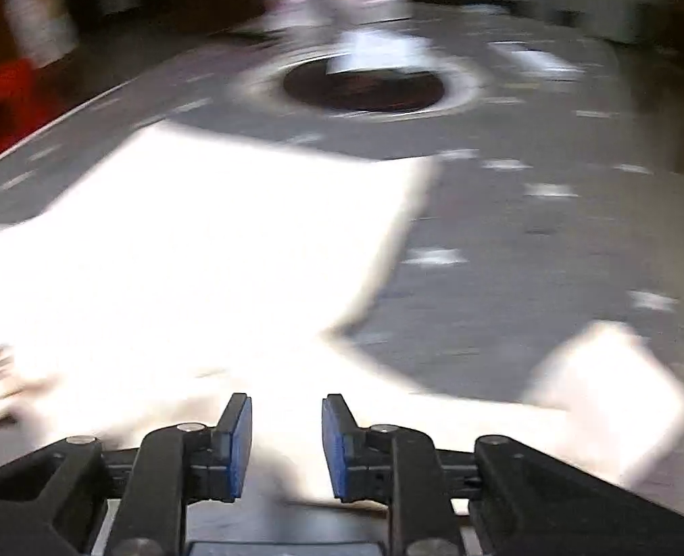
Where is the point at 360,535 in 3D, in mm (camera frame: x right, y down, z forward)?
(10, 106, 189)

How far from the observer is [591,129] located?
502mm

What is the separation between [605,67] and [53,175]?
835 mm

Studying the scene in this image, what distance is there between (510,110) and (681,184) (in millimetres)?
1815

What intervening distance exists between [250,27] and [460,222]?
72.8cm

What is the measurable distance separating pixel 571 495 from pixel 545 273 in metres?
0.266

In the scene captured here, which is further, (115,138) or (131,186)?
(115,138)

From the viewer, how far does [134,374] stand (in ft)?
0.801

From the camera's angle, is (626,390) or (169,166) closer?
(626,390)

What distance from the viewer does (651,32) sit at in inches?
137.15

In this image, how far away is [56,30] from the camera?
1.869 meters

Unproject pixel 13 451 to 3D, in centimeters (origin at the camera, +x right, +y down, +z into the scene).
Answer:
(-16.8, 9.1, 20.8)

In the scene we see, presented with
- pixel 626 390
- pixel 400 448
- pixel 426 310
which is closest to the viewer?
pixel 400 448

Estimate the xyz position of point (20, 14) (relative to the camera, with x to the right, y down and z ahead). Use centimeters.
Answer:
(-143.2, -123.0, 171.6)

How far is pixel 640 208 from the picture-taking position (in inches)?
15.00

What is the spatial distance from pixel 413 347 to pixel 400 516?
0.675 feet

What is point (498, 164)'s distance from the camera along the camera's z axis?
16.84 inches

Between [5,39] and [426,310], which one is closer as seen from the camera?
[426,310]

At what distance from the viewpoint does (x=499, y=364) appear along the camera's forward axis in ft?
0.849

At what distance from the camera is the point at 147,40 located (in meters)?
3.651

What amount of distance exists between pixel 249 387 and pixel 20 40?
8.014ft

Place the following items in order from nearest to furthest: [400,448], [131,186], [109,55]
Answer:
[400,448]
[131,186]
[109,55]

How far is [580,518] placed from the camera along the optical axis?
61 mm
